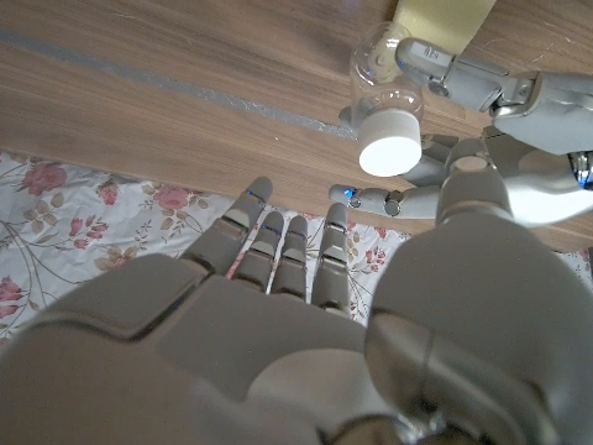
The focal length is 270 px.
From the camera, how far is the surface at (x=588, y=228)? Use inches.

~22.9in

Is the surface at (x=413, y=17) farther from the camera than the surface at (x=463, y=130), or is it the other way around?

the surface at (x=463, y=130)

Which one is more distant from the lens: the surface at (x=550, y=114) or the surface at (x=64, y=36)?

the surface at (x=64, y=36)

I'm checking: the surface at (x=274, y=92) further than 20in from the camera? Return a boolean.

false

